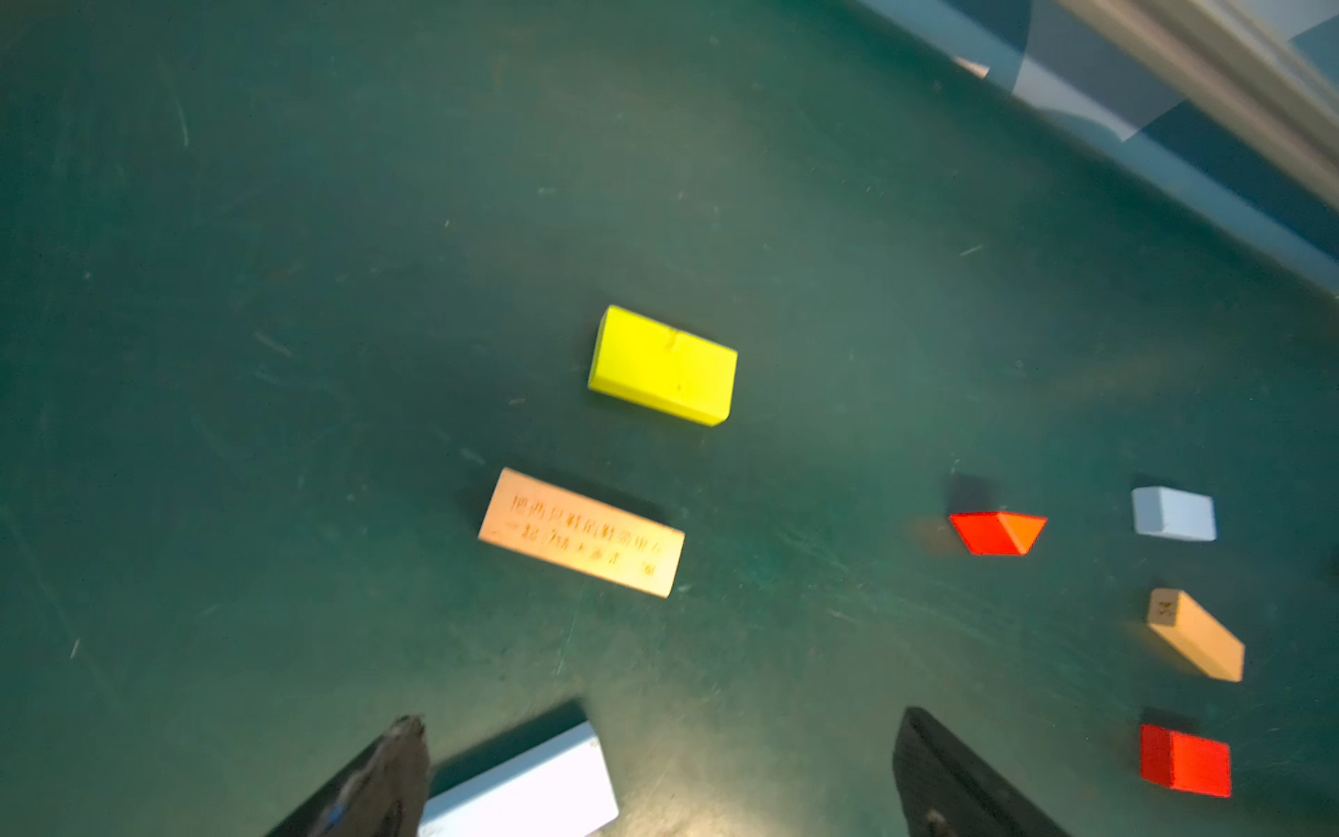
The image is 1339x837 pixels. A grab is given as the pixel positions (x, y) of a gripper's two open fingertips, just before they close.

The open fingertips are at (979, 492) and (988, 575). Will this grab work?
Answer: Yes

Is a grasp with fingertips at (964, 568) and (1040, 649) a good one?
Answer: No

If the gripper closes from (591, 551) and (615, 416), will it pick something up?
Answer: No

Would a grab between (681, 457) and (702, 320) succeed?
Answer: Yes

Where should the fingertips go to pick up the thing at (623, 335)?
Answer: [[646, 435], [669, 317]]

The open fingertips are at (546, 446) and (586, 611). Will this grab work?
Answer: Yes

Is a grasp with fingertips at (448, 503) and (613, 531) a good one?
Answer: No

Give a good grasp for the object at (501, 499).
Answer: [[563, 598], [603, 474]]

